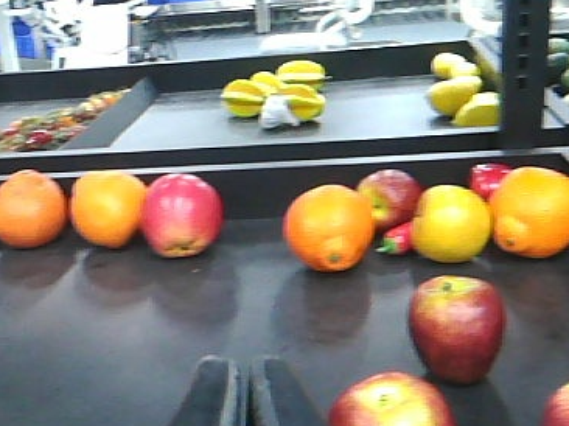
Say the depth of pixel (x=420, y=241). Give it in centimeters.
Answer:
79.7 centimeters
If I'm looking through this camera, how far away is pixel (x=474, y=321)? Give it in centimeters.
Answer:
57.3 centimeters
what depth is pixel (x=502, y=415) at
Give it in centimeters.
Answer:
56.6 centimeters
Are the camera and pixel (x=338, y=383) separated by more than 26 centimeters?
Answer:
yep
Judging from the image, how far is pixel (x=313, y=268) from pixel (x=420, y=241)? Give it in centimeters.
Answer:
11.3 centimeters
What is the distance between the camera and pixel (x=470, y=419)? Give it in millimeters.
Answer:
565 millimeters
